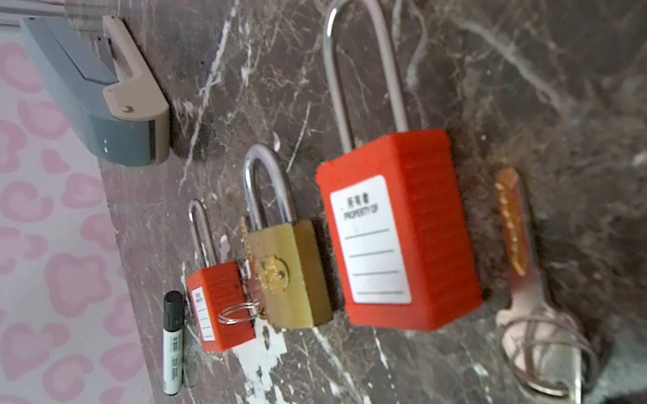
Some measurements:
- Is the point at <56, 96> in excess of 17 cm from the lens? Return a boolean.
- true
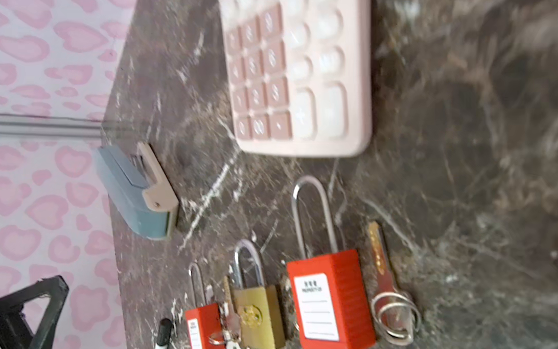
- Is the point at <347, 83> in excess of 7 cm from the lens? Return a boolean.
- true
